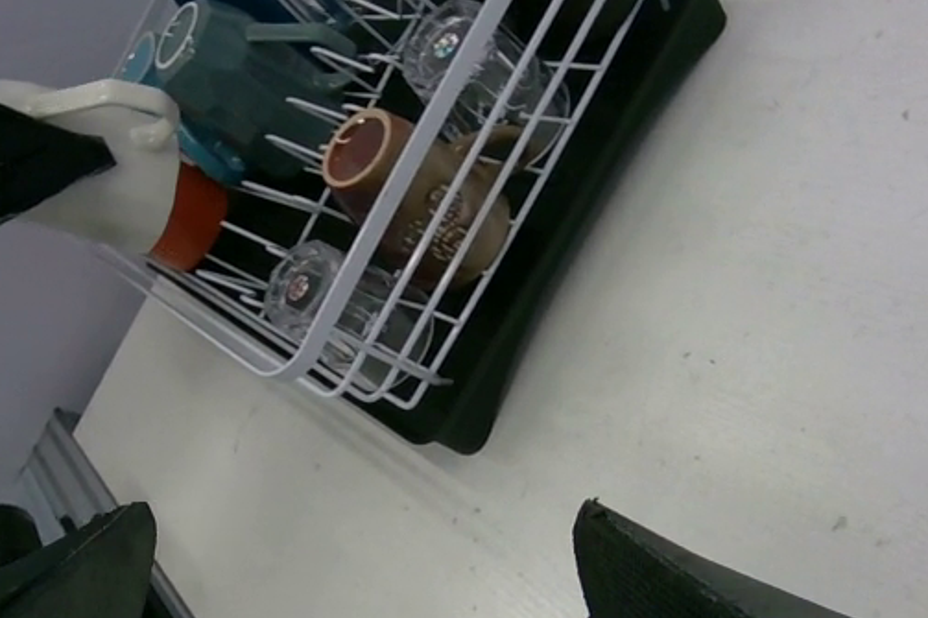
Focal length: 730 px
How much does the wrist need to advance for the fingertips to be even with the glossy grey ceramic mug?
A: 37.3 centimeters
B: 13.9 centimeters
C: 22.8 centimeters
D: 61.1 centimeters
=> A
How much does the wrist need to advance for the fingertips to be even with the brown cup seen at (366, 144)?
A: 7.3 centimeters
B: 12.7 centimeters
C: 38.1 centimeters
D: 22.0 centimeters
=> D
Horizontal alignment with the glossy grey ceramic mug requires moving which way, left or right?
A: right
B: left
=> B
